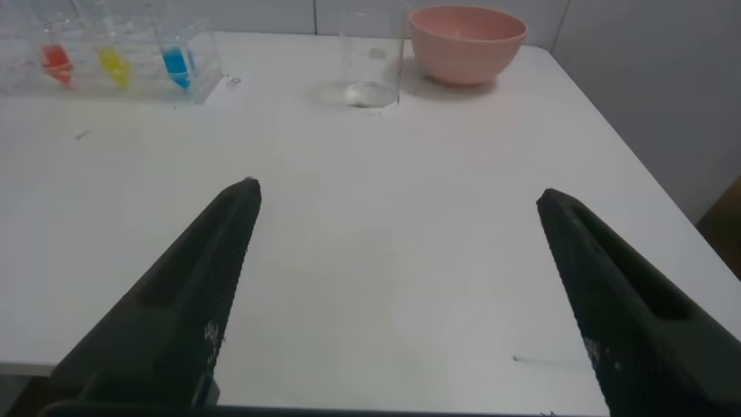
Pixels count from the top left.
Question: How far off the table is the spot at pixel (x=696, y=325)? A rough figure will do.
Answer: 153mm

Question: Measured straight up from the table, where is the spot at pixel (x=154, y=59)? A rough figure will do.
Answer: 40mm

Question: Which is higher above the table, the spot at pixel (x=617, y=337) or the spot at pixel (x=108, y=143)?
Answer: The spot at pixel (x=617, y=337)

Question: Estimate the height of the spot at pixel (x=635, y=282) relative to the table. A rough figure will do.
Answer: 149mm

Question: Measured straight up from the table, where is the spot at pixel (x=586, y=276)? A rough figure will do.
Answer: 143mm

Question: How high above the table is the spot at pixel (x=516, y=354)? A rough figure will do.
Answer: 0mm

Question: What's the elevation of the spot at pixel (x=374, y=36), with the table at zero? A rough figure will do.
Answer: 78mm

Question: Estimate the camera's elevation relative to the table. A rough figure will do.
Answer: 218mm

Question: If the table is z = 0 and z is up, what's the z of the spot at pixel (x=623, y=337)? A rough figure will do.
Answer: 145mm

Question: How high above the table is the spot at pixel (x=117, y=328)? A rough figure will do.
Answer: 153mm

